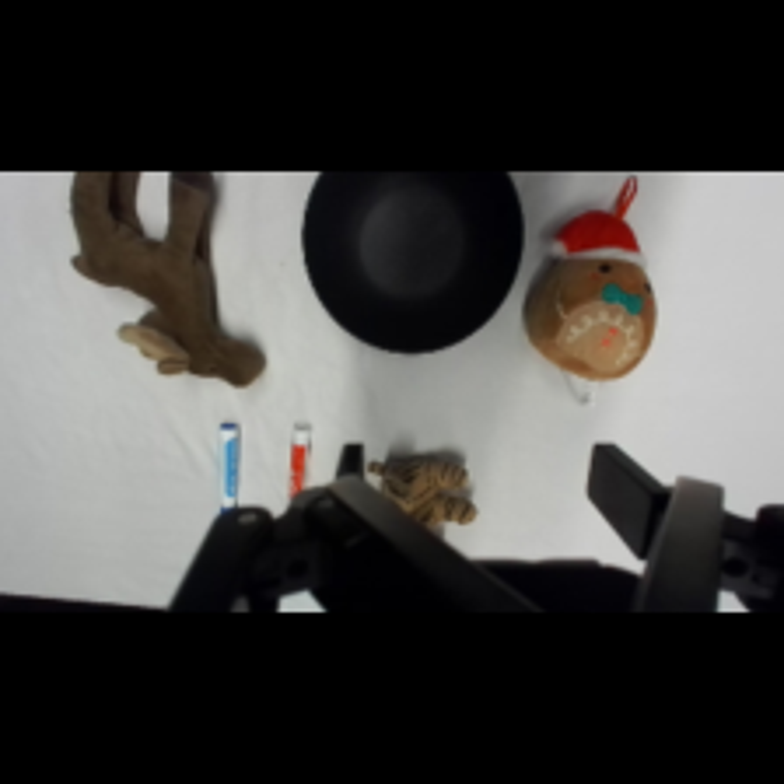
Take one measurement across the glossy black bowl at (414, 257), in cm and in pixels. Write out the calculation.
Physical span: about 17.5 cm
Edges: (306, 262), (519, 262)
Span in pixels = 519 - 306 = 213 px
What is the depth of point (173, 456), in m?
0.464
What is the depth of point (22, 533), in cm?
49.6
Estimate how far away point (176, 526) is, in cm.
49.2
